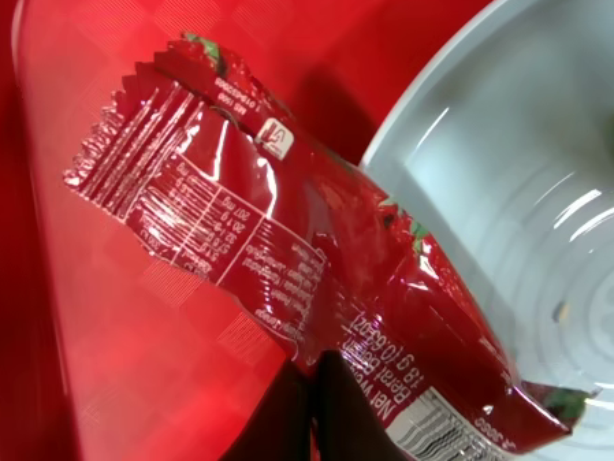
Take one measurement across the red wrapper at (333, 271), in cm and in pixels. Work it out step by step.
Physical size ≈ 3.7 cm
Edge pixels: (278, 340), (392, 200)
Size in the image = √((392 − 278)² + (340 − 200)²) = 181 px
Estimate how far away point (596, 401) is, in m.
0.124
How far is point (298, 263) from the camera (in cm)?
8.6
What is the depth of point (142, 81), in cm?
7.9
